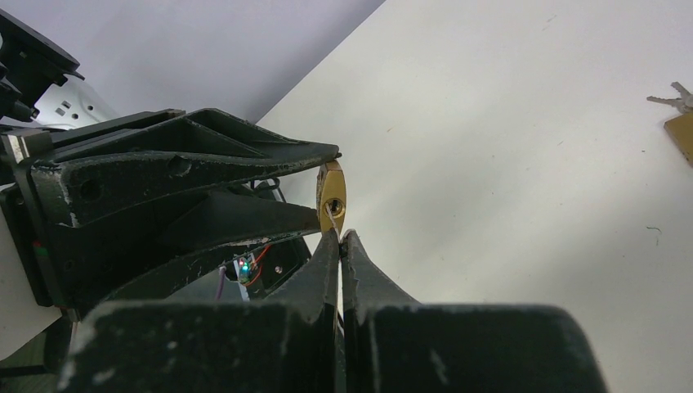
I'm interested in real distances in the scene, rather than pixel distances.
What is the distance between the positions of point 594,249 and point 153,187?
370mm

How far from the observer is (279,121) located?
709 mm

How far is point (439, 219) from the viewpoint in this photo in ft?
1.41

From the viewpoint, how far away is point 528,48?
470mm

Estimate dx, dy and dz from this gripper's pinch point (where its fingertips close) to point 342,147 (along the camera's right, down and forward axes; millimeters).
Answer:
(-2, -98, 428)

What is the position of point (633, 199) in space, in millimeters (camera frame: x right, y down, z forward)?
(274, 2, 331)

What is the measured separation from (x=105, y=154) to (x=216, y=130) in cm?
6.2

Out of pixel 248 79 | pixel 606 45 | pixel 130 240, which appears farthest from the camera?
pixel 248 79

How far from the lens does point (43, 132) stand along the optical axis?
4.82 inches

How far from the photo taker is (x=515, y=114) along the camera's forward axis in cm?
43.7

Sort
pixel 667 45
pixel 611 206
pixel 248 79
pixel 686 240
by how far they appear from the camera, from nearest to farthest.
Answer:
pixel 686 240
pixel 611 206
pixel 667 45
pixel 248 79

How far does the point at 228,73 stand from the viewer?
0.70m

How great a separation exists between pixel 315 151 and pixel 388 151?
1.158 ft

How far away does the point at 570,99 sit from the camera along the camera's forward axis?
1.340 ft

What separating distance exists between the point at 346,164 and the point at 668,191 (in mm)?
379

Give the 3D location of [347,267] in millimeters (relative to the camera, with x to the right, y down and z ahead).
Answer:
(1, 20, 101)

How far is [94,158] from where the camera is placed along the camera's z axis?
126mm

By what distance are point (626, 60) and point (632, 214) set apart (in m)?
0.19

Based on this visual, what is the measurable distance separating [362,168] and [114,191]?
42.4cm

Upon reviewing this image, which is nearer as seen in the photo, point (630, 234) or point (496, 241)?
point (630, 234)

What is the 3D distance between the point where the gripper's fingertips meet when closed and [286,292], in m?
0.07

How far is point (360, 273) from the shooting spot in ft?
0.31

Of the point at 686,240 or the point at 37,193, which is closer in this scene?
the point at 37,193

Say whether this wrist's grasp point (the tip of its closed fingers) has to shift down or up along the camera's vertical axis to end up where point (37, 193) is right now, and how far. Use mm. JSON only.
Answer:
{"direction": "up", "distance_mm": 18}

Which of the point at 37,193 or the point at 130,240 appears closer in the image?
the point at 37,193

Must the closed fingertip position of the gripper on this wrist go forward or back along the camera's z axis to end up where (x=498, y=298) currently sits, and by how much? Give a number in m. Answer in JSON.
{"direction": "forward", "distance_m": 0.207}

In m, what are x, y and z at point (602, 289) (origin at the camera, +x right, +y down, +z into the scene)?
(0.231, 0.082, 0.314)
